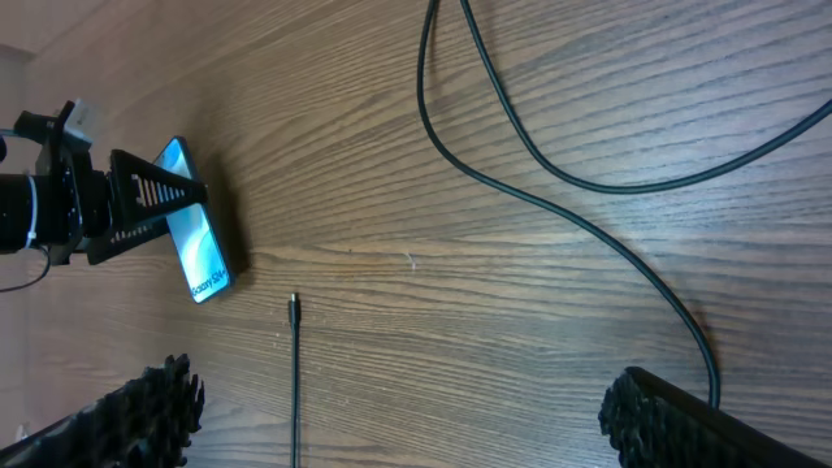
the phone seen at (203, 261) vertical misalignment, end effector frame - 12.4 centimeters down
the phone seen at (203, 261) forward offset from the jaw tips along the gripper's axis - 28.5 centimeters
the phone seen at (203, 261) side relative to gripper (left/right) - left
